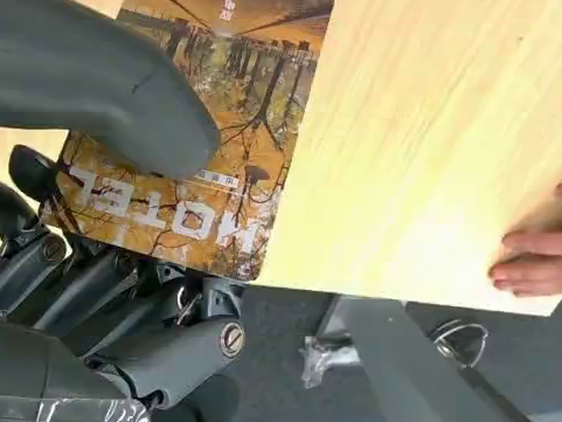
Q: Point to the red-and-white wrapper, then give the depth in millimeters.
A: I can't tell, because I don't see any red-and-white wrapper.
